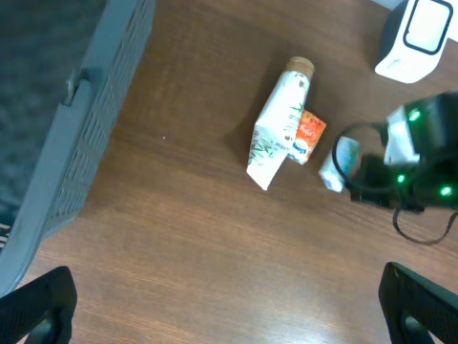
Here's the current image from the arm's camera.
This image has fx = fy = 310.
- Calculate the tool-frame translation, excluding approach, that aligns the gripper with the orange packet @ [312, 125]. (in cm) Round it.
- The gripper should go 13 centimeters right and 8 centimeters down.
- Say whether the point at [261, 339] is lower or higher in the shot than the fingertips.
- In the shot, the point at [261, 339] appears lower than the fingertips.
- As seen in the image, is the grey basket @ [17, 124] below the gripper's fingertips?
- No.
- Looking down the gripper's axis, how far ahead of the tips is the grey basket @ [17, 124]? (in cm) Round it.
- Approximately 33 centimeters.
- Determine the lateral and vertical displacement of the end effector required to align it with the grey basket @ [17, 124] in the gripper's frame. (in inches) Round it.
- In gripper coordinates, pointing the fingers straight at the grey basket @ [17, 124] calls for a shift of 11 inches left and 2 inches down.
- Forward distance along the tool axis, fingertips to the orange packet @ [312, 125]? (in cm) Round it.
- Roughly 41 centimeters ahead of the tips.
